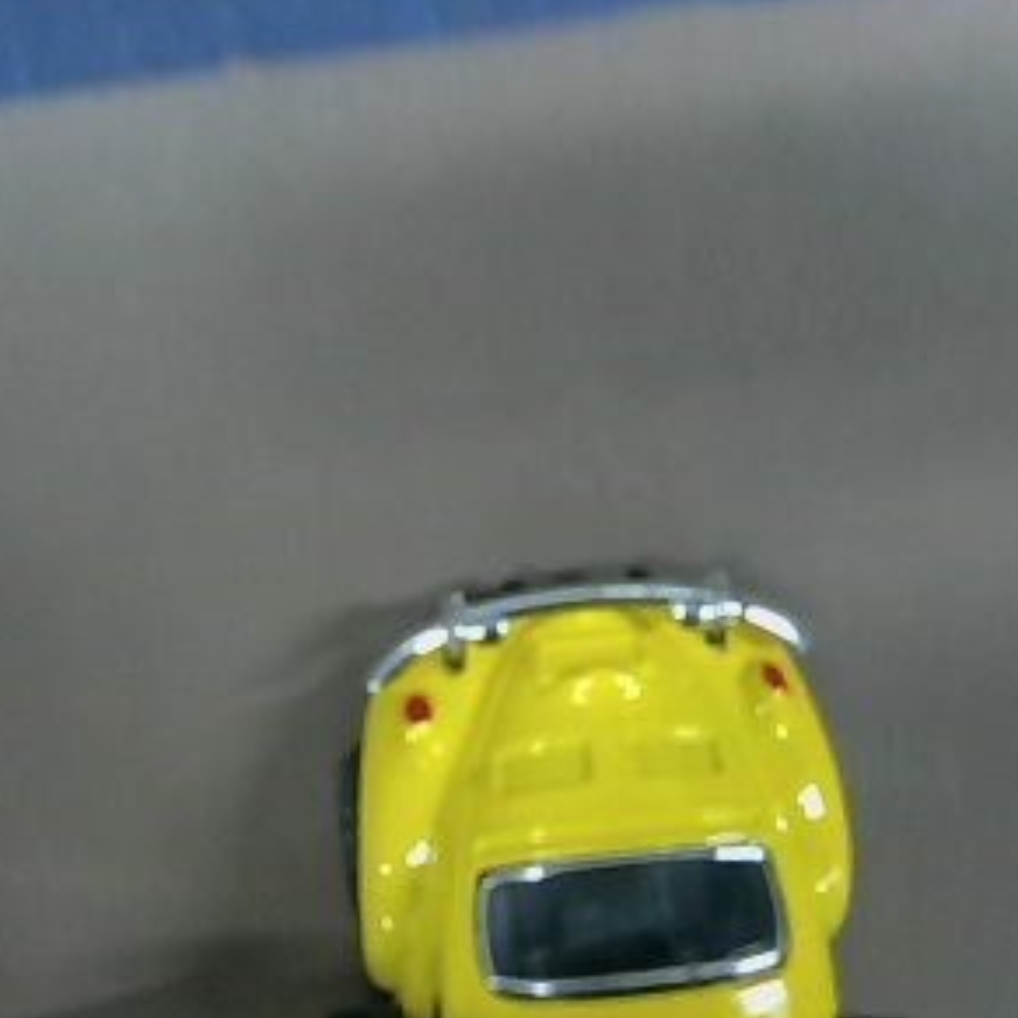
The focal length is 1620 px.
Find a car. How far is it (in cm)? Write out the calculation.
Location: (599, 834)
Edge pixels: (370, 972), (835, 968)
Size in the image = sqrt((835 - 370)^2 + (972 - 968)^2) = 465 px
Actual size: about 4.1 cm
Depth = focal length * actual size / size in the image = 1620 * 4.1 / 465 = 14.3 cm
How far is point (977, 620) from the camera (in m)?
0.170
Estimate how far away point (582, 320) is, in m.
0.156
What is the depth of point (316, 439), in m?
0.156
